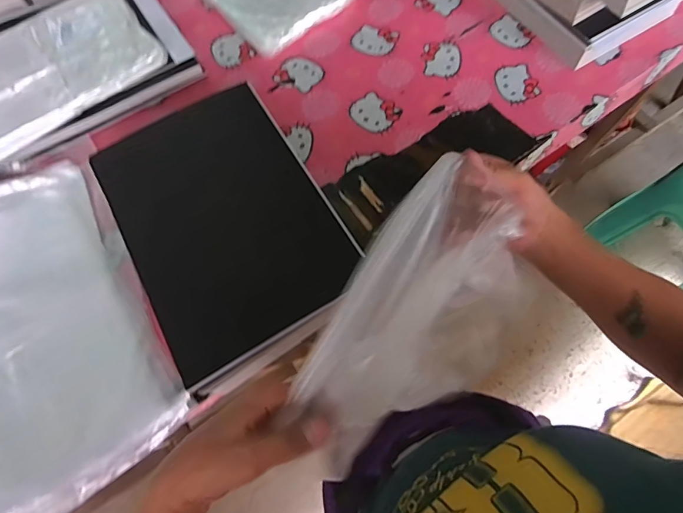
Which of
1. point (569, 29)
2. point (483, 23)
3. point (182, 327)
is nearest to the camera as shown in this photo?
point (182, 327)

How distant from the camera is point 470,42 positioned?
0.757 m

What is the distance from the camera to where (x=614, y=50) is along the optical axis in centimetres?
71.5

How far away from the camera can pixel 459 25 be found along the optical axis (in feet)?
2.535

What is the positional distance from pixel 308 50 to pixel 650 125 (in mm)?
1335

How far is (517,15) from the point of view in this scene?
0.767 meters

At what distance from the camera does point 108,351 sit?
608 millimetres

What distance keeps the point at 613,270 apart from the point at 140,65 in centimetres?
76.9

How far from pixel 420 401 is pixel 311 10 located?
740 millimetres

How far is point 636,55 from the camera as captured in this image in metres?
0.707

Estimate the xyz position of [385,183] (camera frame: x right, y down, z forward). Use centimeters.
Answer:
(7.3, -11.8, 66.9)

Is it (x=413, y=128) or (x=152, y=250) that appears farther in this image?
(x=413, y=128)

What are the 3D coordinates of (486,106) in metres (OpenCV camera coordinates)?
(0.252, -0.259, 0.698)

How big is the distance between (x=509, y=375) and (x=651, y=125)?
1.032 metres

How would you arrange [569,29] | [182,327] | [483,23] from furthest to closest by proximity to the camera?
[483,23], [569,29], [182,327]

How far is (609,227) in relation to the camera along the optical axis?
1108 mm

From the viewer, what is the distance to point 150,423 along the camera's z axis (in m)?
0.583

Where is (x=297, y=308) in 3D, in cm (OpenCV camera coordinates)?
(-5.8, 7.1, 62.0)

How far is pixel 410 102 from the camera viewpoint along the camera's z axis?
72.1 cm

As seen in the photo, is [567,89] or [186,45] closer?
[567,89]

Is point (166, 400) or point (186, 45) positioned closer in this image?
point (166, 400)

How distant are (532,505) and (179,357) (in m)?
0.424

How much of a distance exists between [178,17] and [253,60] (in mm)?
228
